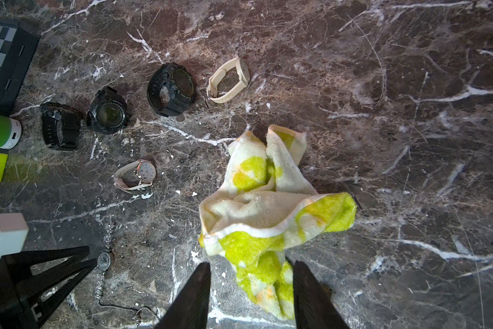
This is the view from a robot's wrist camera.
In this image, the depth of the white-strapped watch near 237,64 is roughly 10 inches.
The remaining forward travel before the fingers are even with the yellow-and-cream cloth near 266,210 is 4 inches.
To center the white-strapped watch near 237,64 on the tool axis, the gripper moves 1 inch to the left and 3 inches up.
To bring the tool in line with the yellow-and-cream cloth, nudge it right.
